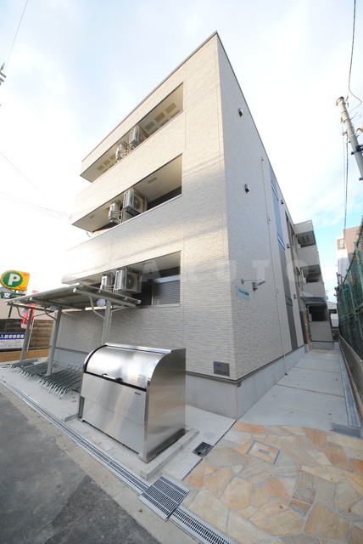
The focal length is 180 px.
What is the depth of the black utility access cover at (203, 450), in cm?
213.8
